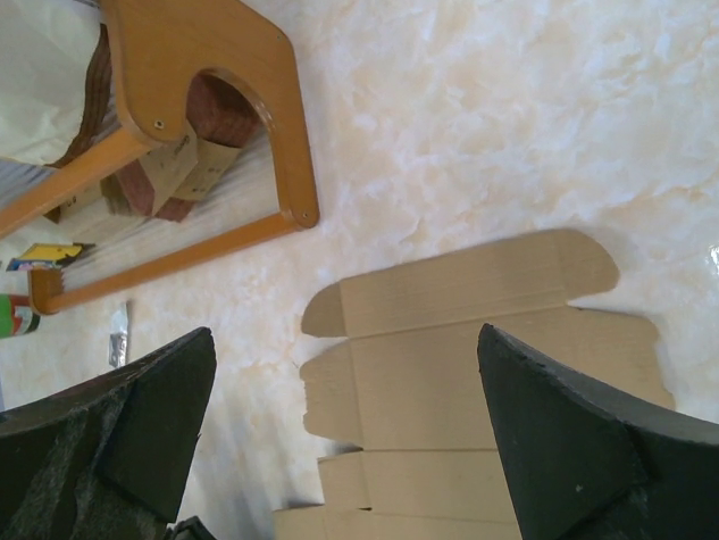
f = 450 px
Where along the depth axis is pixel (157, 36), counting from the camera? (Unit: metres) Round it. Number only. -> 0.28
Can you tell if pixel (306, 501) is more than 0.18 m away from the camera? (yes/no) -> Yes
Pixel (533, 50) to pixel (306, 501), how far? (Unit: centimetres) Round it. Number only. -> 41
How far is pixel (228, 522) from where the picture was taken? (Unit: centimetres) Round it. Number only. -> 45
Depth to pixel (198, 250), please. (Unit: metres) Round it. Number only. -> 0.45
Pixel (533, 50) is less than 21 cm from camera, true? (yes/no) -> No
